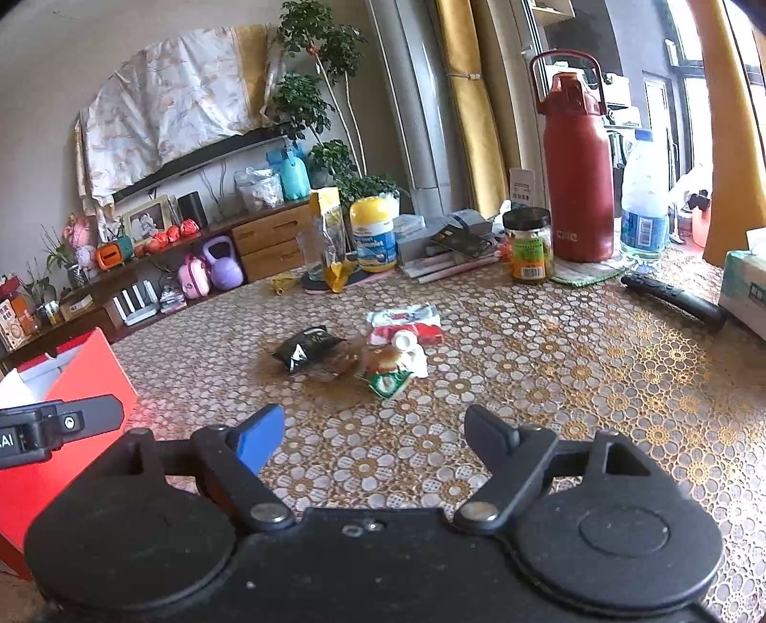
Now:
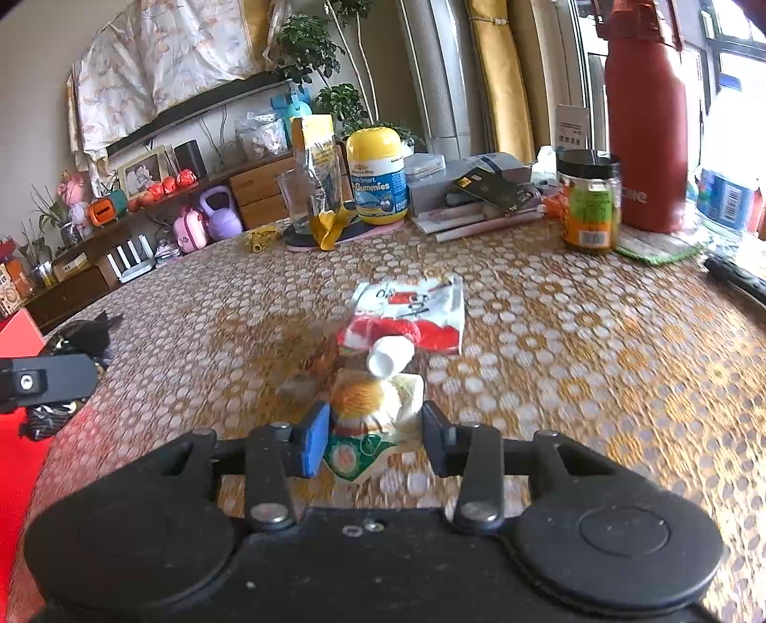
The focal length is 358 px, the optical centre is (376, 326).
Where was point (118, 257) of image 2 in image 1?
[123, 300]
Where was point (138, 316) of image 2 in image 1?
[183, 343]
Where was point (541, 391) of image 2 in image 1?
[486, 368]
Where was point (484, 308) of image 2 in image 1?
[451, 325]
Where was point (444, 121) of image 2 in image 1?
[426, 173]
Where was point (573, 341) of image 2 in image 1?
[509, 340]
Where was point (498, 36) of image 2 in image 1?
[473, 91]
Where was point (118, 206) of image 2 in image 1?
[124, 251]
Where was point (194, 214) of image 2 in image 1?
[198, 262]
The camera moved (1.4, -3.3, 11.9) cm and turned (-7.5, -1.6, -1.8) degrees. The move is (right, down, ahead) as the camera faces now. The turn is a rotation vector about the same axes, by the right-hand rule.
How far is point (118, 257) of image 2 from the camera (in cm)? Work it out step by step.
In image 1: (123, 300)
Lens distortion: too large to triangulate
Depth by eye ≈ 145.2 cm
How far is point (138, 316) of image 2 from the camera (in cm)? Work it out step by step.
In image 1: (183, 343)
Lens distortion: too large to triangulate
Depth by eye ≈ 35.4 cm
